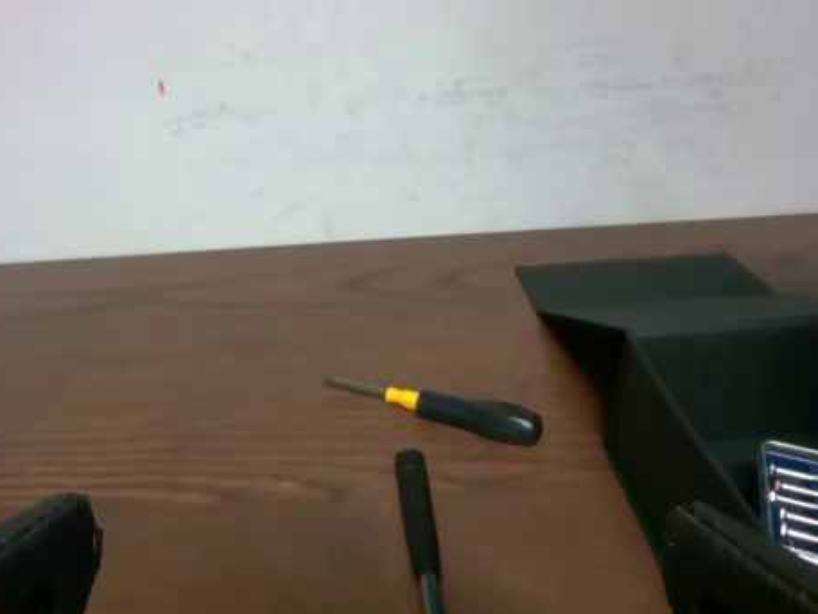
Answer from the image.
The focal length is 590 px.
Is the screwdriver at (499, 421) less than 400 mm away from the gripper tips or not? Yes
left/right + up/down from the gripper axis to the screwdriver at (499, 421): Right by 68 mm / down by 131 mm
